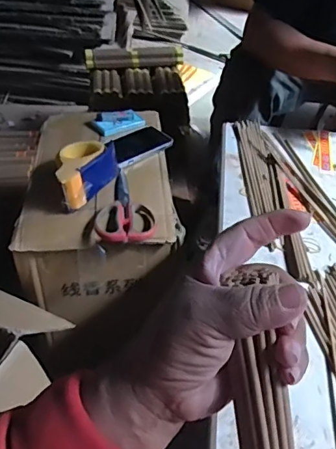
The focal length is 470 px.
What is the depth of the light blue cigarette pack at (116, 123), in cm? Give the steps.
Edge pixels: (93, 130), (138, 114)
Real size ≈ 10.2 cm
Apparent size = sqrt((138 - 93)^2 + (130 - 114)^2) = 48 px
Distance = focal length * real size / apparent size = 470 * 10.2 / 48 = 99.9 cm
